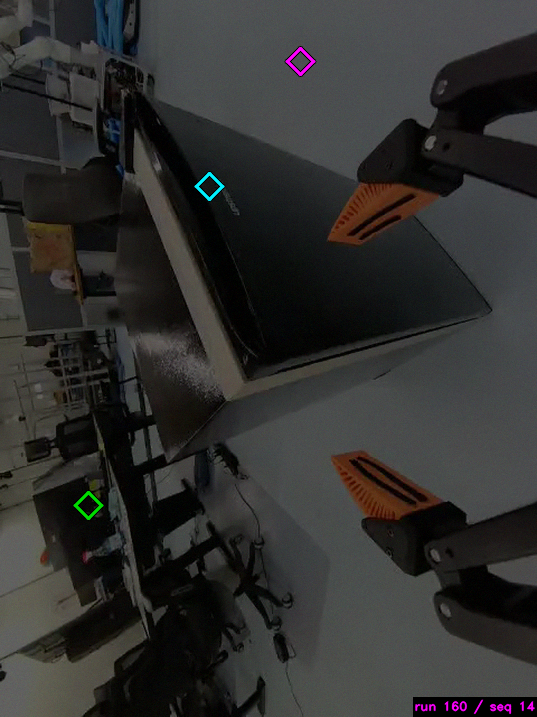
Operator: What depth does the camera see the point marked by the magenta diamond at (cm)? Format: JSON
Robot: {"value_cm": 109.4}
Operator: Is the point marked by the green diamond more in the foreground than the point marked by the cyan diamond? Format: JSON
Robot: {"value": false}
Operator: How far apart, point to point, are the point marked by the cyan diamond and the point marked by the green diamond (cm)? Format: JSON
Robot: {"value_cm": 243.7}
